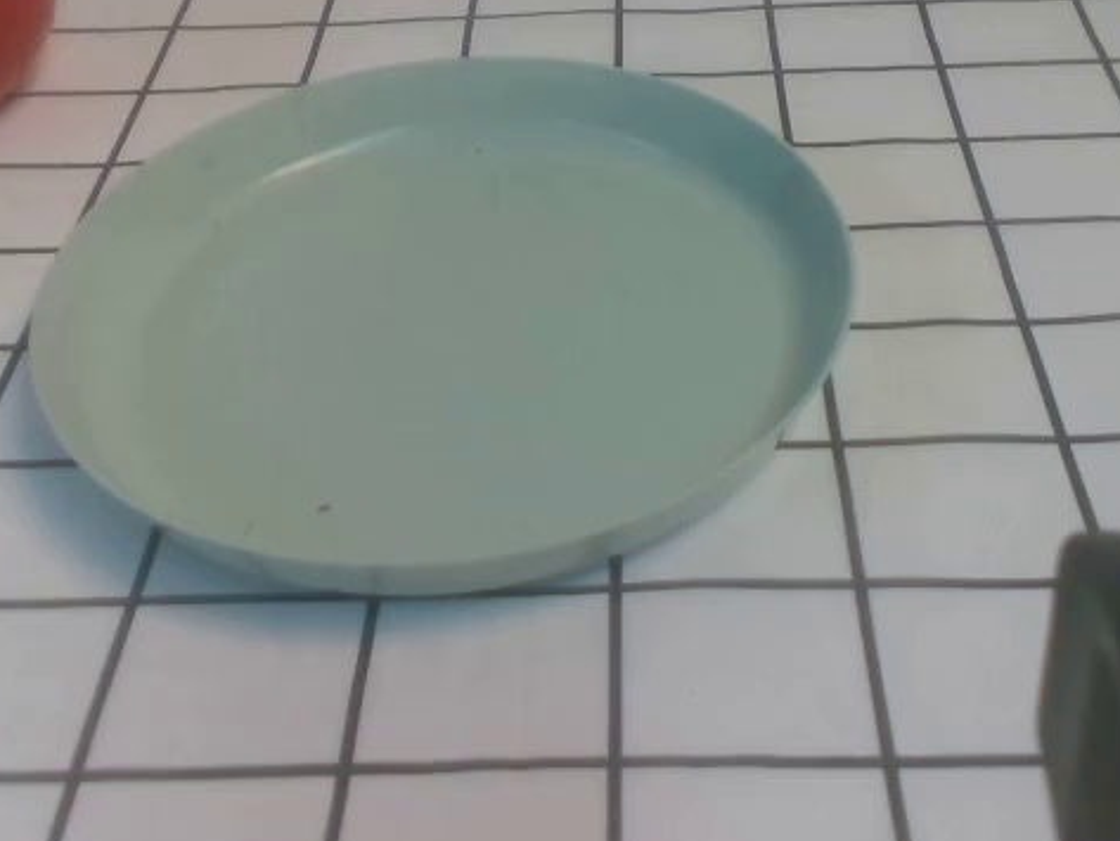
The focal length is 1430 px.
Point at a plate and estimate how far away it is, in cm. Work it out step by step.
Position in the image: (441, 328)
Edges: (31, 328), (844, 328)
Apparent span = 844 - 31 = 813 px
True span ≈ 18.7 cm
Depth = focal length * true span / apparent span = 1430 * 18.7 / 813 = 32.9 cm
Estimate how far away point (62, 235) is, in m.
0.403
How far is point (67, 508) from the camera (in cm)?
31.8
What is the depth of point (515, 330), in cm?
34.9
